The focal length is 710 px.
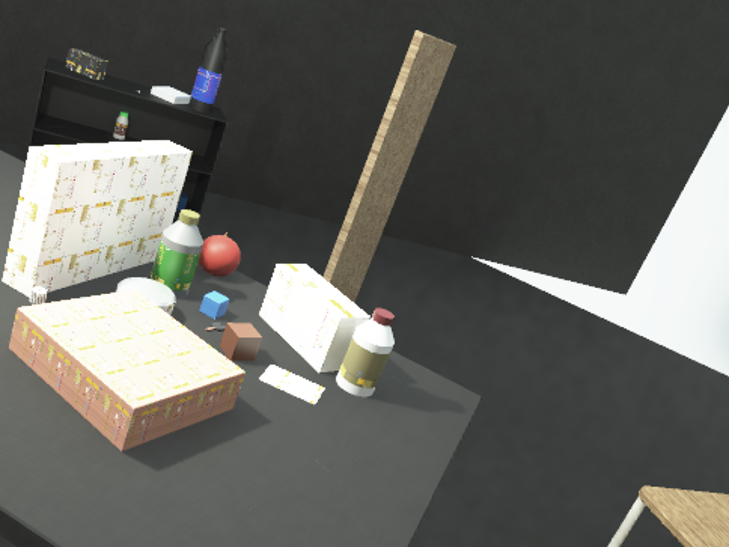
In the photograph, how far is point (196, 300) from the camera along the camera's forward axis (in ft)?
3.736

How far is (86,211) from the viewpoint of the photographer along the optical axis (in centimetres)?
99.0

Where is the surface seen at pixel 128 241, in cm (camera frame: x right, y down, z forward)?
(-37.3, -5.0, 111.9)

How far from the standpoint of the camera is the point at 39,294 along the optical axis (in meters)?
0.949

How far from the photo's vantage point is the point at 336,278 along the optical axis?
8.800ft

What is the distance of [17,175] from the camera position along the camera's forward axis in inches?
52.85

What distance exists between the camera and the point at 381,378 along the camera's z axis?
3.694 feet

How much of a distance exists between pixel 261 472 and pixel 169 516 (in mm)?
136

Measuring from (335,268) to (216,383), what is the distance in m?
1.776

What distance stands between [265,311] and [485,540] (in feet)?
5.152

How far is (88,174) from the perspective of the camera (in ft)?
3.142

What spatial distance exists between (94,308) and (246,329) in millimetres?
221

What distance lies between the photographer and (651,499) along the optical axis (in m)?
2.058

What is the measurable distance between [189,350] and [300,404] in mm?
179

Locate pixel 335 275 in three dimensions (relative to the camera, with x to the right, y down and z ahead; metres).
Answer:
(-0.110, 0.006, 2.643)

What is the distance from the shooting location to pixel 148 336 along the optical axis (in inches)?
34.31

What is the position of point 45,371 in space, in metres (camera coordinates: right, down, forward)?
(-0.365, 0.112, 0.807)
